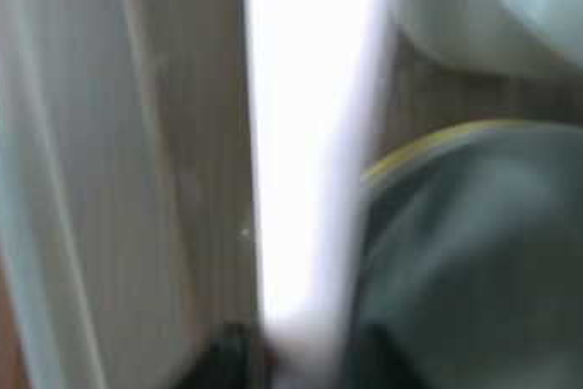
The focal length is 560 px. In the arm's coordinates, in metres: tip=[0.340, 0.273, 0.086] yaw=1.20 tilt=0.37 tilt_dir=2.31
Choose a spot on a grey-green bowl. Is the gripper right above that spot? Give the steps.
Grey-green bowl: pixel (561, 306)
Going straight down, the gripper lands at: (298, 368)
Error right in the picture ~ 0.099 m
Error up in the picture ~ -0.020 m, ignoring height (the point only appears above the landing spot because of the viewpoint)
Picture right, in the arm's axes = (cos(yaw), sin(yaw)) = (cos(1.20), sin(1.20)) = (0.362, 0.932)
Picture up, in the arm's axes = (-sin(yaw), cos(yaw)) = (-0.932, 0.362)
Move = error right * picture right + error up * picture up = 0.099 * (0.362, 0.932) + (-0.020) * (-0.932, 0.362) = (0.054, 0.085) m
Goal = tip + move = (0.340, 0.273) + (0.054, 0.085) = (0.394, 0.358) m
Length of the move = sqrt(0.054**2 + 0.085**2) = 0.101 m
Lined up (within 0.02 m)? 0.101 >= 0.02, so no
